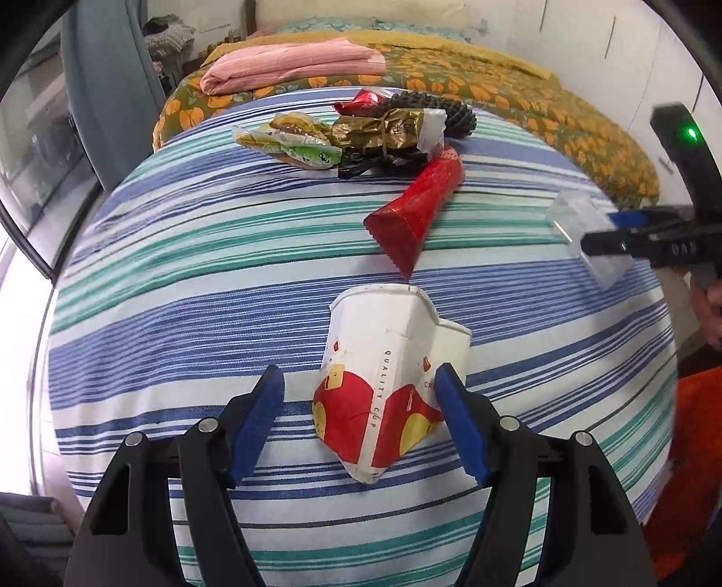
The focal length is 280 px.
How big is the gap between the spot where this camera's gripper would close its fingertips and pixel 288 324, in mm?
45

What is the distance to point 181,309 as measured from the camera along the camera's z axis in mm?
141

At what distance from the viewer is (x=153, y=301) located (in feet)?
0.470

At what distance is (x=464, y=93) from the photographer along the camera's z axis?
0.411 m

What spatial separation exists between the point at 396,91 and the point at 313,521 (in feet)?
1.777

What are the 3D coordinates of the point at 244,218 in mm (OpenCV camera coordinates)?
(-84, -62, 182)

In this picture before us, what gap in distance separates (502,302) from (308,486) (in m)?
0.146

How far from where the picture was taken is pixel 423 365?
0.115m

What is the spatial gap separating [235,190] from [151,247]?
0.275ft

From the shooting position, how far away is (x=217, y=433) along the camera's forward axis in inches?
2.71

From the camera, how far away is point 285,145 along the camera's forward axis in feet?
0.570

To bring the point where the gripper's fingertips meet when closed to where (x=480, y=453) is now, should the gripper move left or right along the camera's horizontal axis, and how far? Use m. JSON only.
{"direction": "right", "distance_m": 0.035}

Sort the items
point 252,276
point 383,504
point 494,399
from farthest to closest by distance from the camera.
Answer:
point 252,276, point 494,399, point 383,504

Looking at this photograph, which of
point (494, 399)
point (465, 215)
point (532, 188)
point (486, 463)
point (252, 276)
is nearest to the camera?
point (486, 463)

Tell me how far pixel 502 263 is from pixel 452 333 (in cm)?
8.0

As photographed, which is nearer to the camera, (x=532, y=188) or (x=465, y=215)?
(x=465, y=215)

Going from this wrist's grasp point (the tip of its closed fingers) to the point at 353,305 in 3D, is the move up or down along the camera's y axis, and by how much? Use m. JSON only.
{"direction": "up", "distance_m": 0.034}

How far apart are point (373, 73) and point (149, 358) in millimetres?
547

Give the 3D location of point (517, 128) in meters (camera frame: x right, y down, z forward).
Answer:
(0.264, -0.294, 0.340)

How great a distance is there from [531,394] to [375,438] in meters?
0.091

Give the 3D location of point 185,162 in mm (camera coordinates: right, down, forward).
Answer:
(-194, -156, 233)

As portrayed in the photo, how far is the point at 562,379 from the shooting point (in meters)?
0.127

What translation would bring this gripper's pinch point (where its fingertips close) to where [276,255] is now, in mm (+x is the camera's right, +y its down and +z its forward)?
(-52, -64, 34)

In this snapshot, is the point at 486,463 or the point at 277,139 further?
the point at 277,139

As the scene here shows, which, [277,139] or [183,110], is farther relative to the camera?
[183,110]

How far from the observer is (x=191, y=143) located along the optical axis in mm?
259

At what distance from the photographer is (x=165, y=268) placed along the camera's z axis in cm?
15.7
